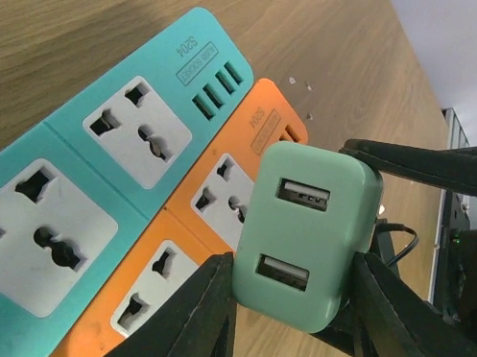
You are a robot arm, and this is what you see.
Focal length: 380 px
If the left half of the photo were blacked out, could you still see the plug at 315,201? yes
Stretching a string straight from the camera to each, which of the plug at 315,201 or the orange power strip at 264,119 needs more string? the orange power strip
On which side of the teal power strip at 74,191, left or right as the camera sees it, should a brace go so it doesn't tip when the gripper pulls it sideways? right
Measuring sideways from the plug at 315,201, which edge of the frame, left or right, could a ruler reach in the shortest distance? right
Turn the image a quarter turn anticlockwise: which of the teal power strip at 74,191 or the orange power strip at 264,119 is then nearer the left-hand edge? the orange power strip
